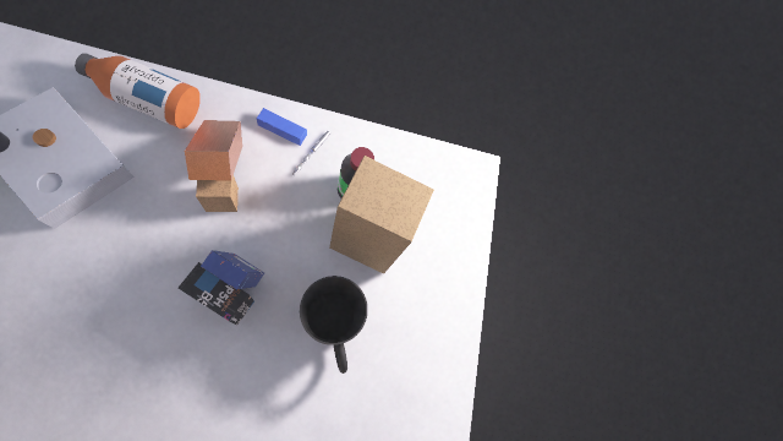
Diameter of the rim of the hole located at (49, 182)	1.1 inches
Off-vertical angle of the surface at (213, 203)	0°
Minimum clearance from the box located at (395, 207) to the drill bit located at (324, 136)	3.6 inches
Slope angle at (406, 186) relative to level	0°
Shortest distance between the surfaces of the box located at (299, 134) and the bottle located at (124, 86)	3.3 inches
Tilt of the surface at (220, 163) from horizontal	48°
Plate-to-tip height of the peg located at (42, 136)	0.3 inches
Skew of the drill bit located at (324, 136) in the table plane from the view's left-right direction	57°
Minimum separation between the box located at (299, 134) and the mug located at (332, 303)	8.6 inches
